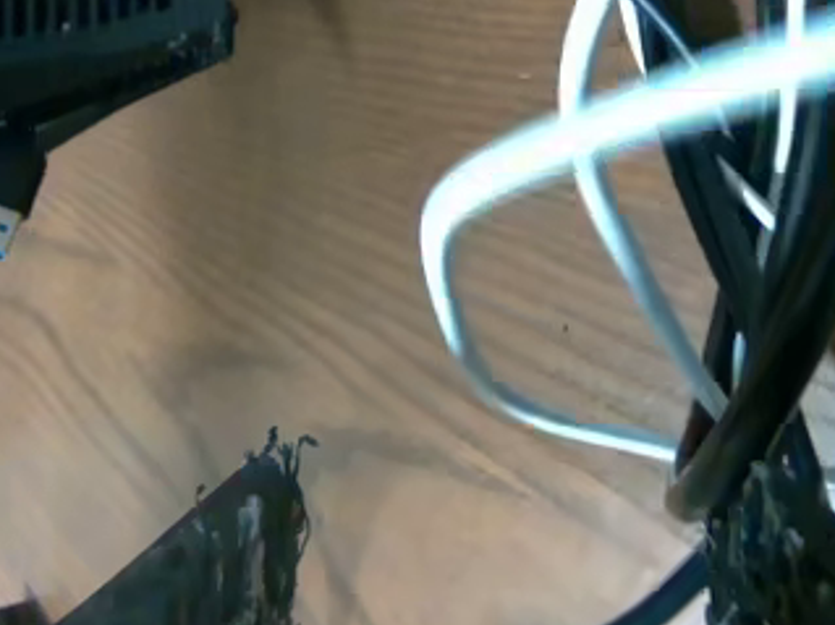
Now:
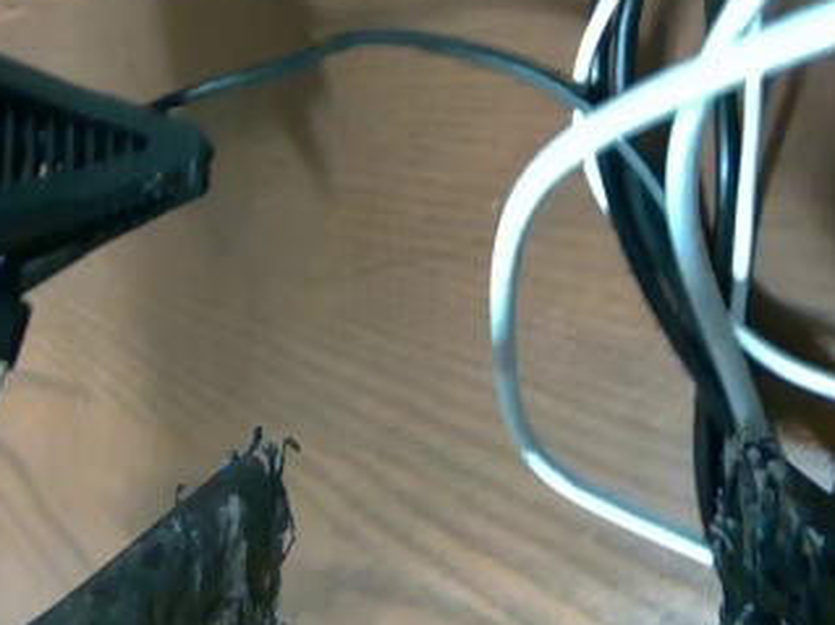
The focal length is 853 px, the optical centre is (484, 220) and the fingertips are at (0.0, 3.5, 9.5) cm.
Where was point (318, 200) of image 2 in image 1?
[340, 69]
